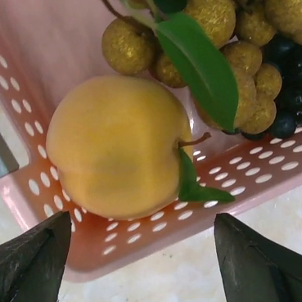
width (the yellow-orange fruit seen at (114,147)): 7 centimeters
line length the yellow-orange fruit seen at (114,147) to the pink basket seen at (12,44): 12 centimeters
